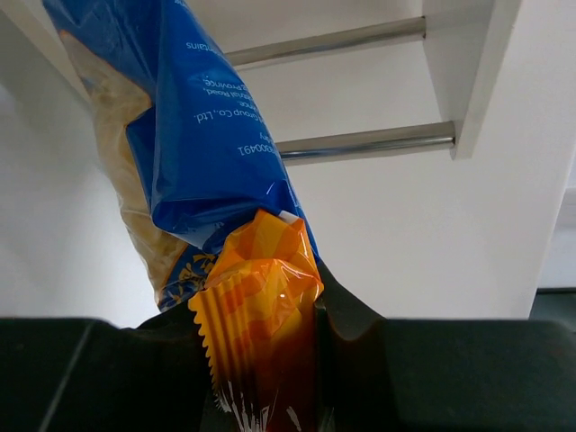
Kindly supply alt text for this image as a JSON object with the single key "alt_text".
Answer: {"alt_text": "A shiny blue and orange plastic package held by a black gripper in front of a white surface with metal bars."}
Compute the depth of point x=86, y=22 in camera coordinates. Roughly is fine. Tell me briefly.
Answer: 0.15 meters from the camera.
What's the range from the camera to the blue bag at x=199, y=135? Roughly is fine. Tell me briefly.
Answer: Around 0.11 meters.
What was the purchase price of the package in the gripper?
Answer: The price of the package cannot be determined from the photo.
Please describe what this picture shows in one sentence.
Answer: A dark gripper holds a crinkled plastic package in blue, orange and tan, with a white surface and two shiny metal bars in the background.
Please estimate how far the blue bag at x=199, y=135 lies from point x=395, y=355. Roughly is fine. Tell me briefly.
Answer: Just about 0.09 meters.
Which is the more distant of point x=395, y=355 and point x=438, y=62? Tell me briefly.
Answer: Point x=438, y=62 is deeper.
